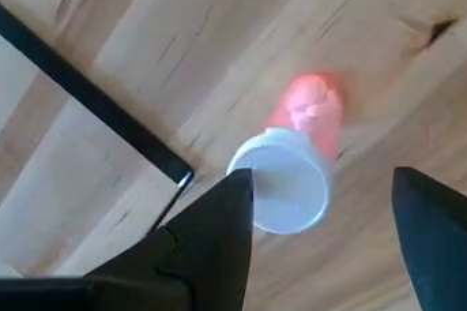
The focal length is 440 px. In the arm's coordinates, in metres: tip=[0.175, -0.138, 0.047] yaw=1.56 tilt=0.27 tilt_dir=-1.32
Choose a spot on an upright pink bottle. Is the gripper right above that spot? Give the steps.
Upright pink bottle: at (289, 167)
Spot straight below the gripper: (330, 184)
Offset right in the picture ≈ -0.009 m
Offset up in the picture ≈ 0.005 m
Picture right, in the arm's axes = (cos(yaw), sin(yaw)) = (cos(1.56), sin(1.56)) = (0.011, 1.000)
Picture up, in the arm's axes = (-sin(yaw), cos(yaw)) = (-1.000, 0.011)
Move = offset right * picture right + offset up * picture up = -0.009 * (0.011, 1.000) + 0.005 * (-1.000, 0.011) = (-0.005, -0.009) m
Goal = tip + move = (0.175, -0.138) + (-0.005, -0.009) = (0.170, -0.147) m
Distance to move = sqrt((-0.005)^2 + (-0.009)^2) = 0.010 m
Lined up (within 0.02 m)? 0.010 < 0.02, so yes
